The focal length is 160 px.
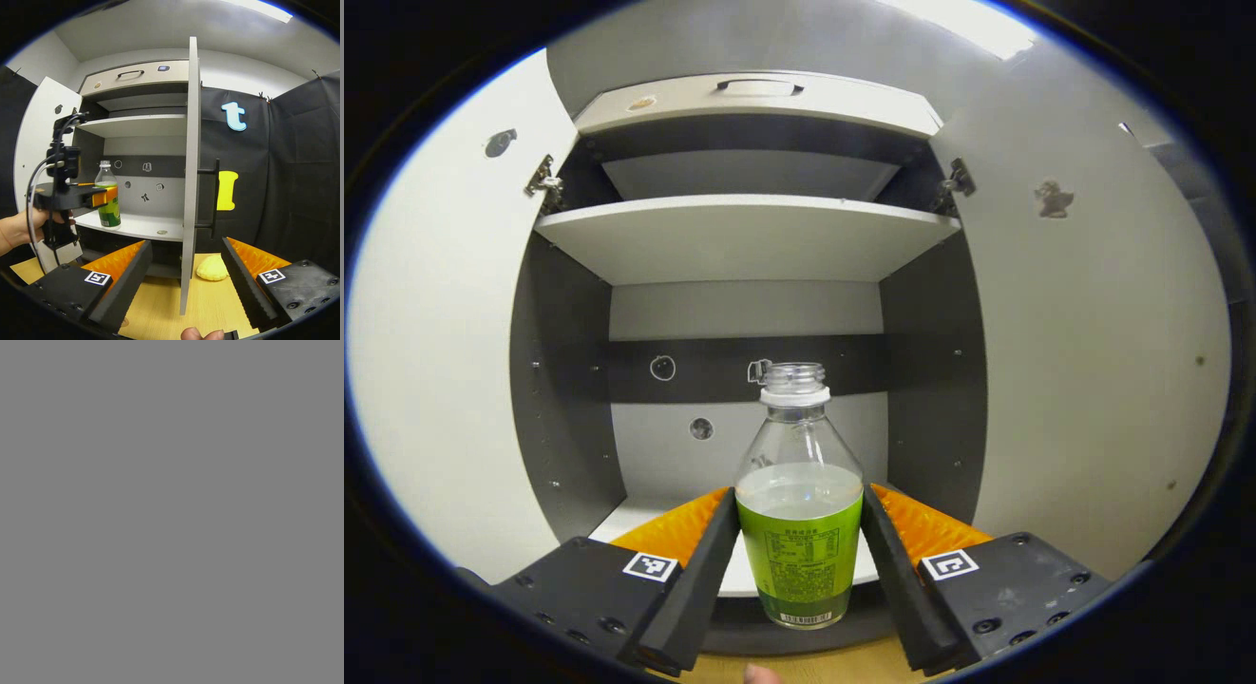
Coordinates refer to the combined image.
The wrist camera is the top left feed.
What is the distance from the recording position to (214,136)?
103.1cm

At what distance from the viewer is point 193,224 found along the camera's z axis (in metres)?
0.198

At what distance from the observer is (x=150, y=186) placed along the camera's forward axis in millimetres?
782

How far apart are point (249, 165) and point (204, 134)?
0.425 m

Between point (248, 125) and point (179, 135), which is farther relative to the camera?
point (248, 125)

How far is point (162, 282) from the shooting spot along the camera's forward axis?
52.4 cm

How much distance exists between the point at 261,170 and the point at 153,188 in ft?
2.678

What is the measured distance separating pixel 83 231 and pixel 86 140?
0.483 meters

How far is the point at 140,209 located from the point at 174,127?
0.512 meters

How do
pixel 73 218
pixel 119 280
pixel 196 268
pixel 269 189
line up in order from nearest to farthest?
pixel 119 280
pixel 73 218
pixel 196 268
pixel 269 189

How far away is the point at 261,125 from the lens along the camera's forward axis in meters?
0.994

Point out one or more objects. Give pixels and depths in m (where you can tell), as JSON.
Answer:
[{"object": "pale yellow coaster", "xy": [212, 268], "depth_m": 0.555}, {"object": "wooden table", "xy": [164, 307]}, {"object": "bottle", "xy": [110, 216]}]

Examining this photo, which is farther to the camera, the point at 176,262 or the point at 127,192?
the point at 127,192

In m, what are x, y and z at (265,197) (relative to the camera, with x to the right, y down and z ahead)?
(0.742, 0.243, 0.989)

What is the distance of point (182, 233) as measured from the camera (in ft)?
1.686

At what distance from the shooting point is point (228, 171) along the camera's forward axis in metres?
1.026

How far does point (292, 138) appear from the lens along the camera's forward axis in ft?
2.497

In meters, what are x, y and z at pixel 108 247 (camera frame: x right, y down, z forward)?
(-0.327, 0.448, 0.640)
